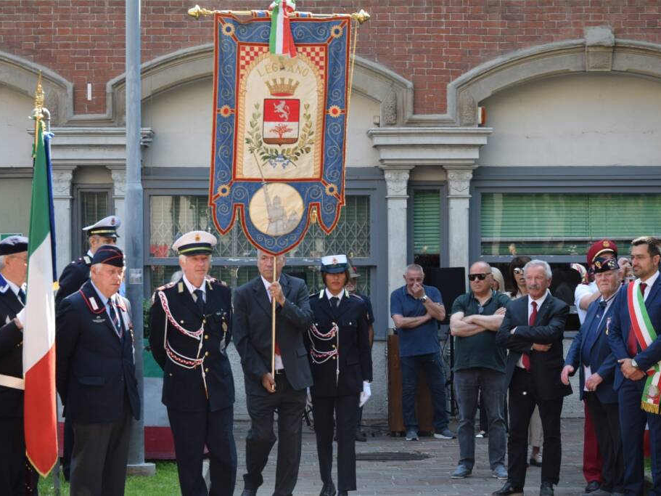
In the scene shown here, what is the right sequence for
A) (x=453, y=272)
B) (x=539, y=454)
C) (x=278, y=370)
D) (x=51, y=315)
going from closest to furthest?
1. (x=51, y=315)
2. (x=278, y=370)
3. (x=539, y=454)
4. (x=453, y=272)

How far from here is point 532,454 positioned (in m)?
20.1

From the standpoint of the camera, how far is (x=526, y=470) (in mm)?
18436

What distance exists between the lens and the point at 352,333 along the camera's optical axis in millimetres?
17276

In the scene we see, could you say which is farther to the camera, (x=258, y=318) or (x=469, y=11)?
(x=469, y=11)

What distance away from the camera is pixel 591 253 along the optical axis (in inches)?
690

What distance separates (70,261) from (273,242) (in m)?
9.67

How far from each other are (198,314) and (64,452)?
8.36 feet

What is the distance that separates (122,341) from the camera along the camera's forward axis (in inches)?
530

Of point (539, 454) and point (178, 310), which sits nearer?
point (178, 310)

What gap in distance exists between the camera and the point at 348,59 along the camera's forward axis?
54.3ft

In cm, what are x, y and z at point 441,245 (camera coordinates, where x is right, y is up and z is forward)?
(141, 3, 2616)

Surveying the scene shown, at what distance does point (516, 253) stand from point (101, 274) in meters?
13.6

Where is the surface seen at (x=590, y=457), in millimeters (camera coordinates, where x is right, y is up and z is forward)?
(2229, -1795, 17655)

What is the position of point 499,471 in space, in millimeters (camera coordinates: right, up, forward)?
(1520, -2010, 18549)

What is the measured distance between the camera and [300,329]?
53.7 feet

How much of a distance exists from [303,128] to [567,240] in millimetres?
10406

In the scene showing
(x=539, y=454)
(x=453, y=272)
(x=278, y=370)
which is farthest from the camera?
(x=453, y=272)

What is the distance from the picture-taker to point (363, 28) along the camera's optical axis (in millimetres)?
25673

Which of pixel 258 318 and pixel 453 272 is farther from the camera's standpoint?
pixel 453 272

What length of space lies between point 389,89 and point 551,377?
9.21 metres

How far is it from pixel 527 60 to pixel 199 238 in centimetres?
1130

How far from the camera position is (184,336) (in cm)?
1484
